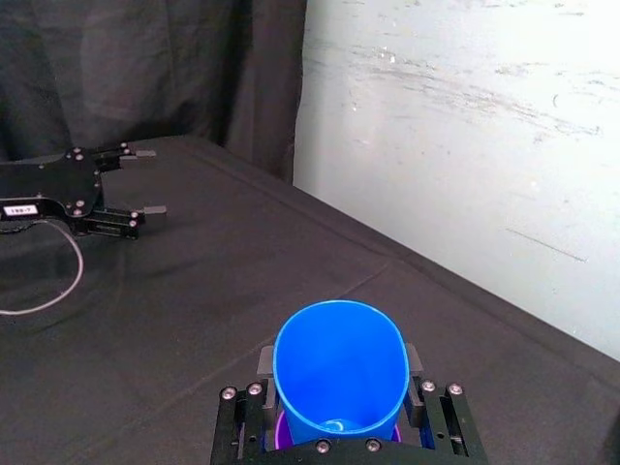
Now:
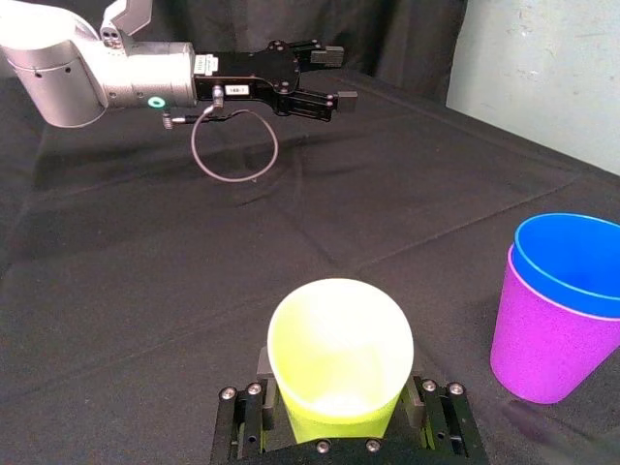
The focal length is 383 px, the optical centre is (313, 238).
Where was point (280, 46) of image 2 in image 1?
[79, 155]
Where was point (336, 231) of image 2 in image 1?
[151, 354]
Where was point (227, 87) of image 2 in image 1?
[7, 208]
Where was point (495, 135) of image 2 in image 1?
[326, 215]
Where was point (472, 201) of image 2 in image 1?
[295, 298]
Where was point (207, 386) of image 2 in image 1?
out of view
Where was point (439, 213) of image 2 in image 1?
[262, 318]
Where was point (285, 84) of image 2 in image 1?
[80, 204]
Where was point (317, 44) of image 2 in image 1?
[127, 147]
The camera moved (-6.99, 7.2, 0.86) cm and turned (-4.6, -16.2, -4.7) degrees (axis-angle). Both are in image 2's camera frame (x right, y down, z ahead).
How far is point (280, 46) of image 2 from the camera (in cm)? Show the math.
In image 1: (79, 155)
Lens distortion: small
Without the rotation = (79, 155) rotated by (4.6, 16.2, 4.7) degrees = (213, 121)
Parallax in y = 121 − 46 = 75 px
Pixels from centre = 121 − 238 = -117 px
Depth = (focal length × move down − pixels from centre × move ahead) / parallax = (383 × 7.2 − (-117) × 0.86) / 75 = (2757.6 − (-100.62)) / 75 = 2858.22 / 75 = 38.1 cm
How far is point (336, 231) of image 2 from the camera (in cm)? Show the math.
In image 1: (151, 354)
Lens distortion: small
Without the rotation = (151, 354) rotated by (4.6, 16.2, 4.7) degrees = (263, 306)
Parallax in y = 306 − 231 = 75 px
Pixels from centre = 306 − 238 = 68 px
Depth = (focal length × move down − pixels from centre × move ahead) / parallax = (383 × 7.2 − 68 × 0.86) / 75 = (2757.6 − 58.48) / 75 = 2699.12 / 75 = 36.0 cm
